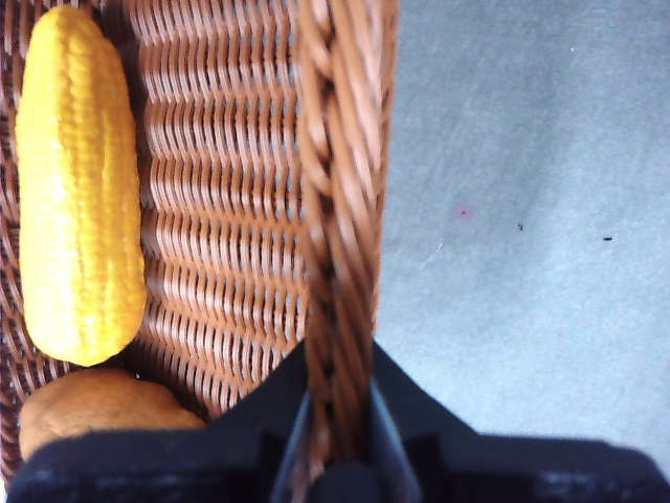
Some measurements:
please estimate depth for the potato seen at column 95, row 410
(A) 31.6 cm
(B) 85.5 cm
(C) 52.0 cm
(D) 19.2 cm
(D)
What's the distance to the spot at pixel column 70, row 235 from the camera position?
(A) 10.7 cm
(B) 18.0 cm
(C) 6.4 cm
(D) 30.1 cm
(B)
Determine whether the corn seen at column 79, row 189 is located at a distance greater than 30 cm from the camera.
(A) No
(B) Yes
(A)
i need the depth for the basket seen at column 242, row 210
(A) 17.4 cm
(B) 35.9 cm
(A)
Work out how far the spot at pixel column 239, row 183 is from the camera's viewpoint.
(A) 17.3 cm
(B) 26.4 cm
(C) 40.1 cm
(D) 11.4 cm
(A)
Looking at this photo, what's the depth of the spot at pixel column 144, row 96?
(A) 35.2 cm
(B) 19.4 cm
(B)
camera to the spot at pixel column 593, row 45 distance pls
(A) 14.1 cm
(B) 6.8 cm
(C) 29.1 cm
(C)
Tell me which of the spot at pixel column 448, row 130 and the spot at pixel column 361, row 139 is more distant from the lens.
(A) the spot at pixel column 361, row 139
(B) the spot at pixel column 448, row 130
(B)
